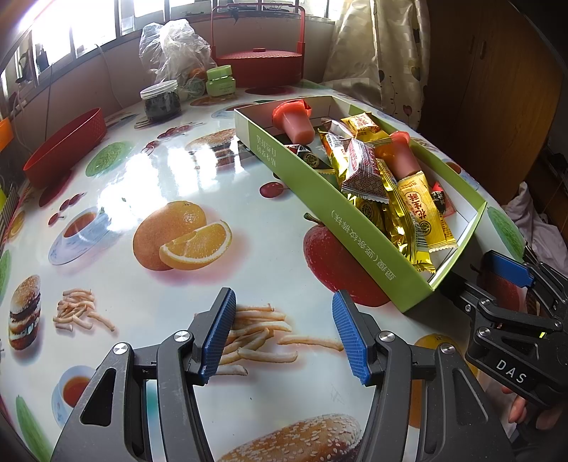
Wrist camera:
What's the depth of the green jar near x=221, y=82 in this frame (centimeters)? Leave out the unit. 31.8
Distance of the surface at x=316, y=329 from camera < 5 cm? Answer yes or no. no
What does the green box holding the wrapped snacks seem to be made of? It seems to be made of thin printed cardboard.
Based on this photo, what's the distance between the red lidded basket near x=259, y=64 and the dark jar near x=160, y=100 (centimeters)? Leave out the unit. 22.0
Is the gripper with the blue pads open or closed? It is open.
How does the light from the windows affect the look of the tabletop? It leaves bright, glaring reflections on the shiny surface.
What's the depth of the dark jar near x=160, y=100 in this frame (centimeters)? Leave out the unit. 27.4
